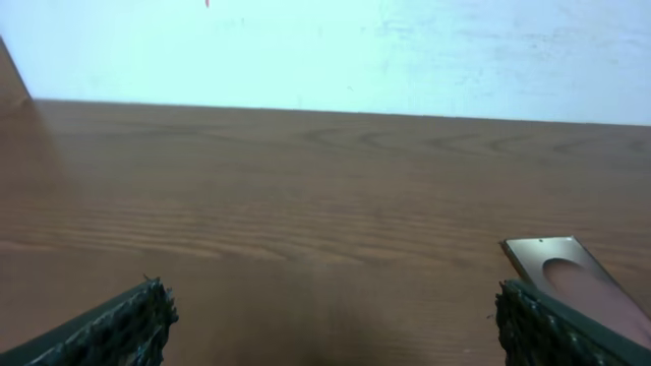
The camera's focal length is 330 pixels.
Operator: Which lies at the greater depth: the point located at column 570, row 275 or the spot at column 472, row 217? Tell me briefly.
Robot: The spot at column 472, row 217, I'd say.
Operator: which is deeper the spot at column 563, row 218 or the spot at column 279, row 298
Tell me briefly.
Robot: The spot at column 563, row 218 is more distant.
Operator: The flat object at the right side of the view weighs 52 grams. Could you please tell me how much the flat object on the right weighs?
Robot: 52 grams
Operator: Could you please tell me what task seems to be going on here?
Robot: Unclear; possibly reaching for an object
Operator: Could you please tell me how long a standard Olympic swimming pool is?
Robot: 50 metres
Operator: what is distance between the spot at column 486, row 285 and the point located at column 570, row 275
Tell me briefly.
Robot: It's about 76 mm.
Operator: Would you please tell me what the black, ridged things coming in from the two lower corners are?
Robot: Gripper fingers
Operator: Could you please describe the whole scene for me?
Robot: A mostly bare brown wood-grain surface fills the view, with a pale, whitish area beyond it. Two dark, ridged gripper fingers reach in from the lower corners. On the right, a flat silvery object with a rounded reddish-brown area is partly hidden behind one of them.
